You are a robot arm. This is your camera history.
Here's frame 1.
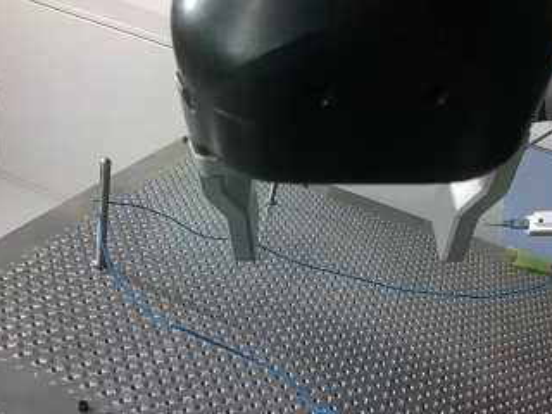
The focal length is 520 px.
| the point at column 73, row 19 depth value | 5 ft |
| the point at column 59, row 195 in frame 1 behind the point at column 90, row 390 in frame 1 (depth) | 5 ft |
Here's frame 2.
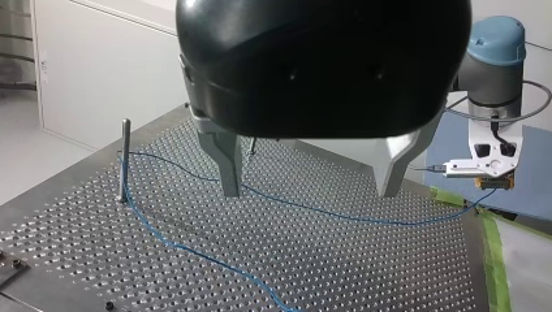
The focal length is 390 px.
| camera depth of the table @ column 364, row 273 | 2 ft |
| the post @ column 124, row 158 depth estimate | 2 ft |
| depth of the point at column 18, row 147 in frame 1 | 6 ft |
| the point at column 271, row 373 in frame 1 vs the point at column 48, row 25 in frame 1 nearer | the point at column 271, row 373 in frame 1 |
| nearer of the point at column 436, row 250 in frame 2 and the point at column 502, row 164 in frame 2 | the point at column 502, row 164 in frame 2 |
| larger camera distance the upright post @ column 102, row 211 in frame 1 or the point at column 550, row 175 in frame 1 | the point at column 550, row 175 in frame 1 |
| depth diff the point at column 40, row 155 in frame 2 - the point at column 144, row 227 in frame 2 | 4 ft |
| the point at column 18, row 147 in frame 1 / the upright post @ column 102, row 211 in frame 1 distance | 5 ft |
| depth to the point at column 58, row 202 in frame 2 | 2 ft |
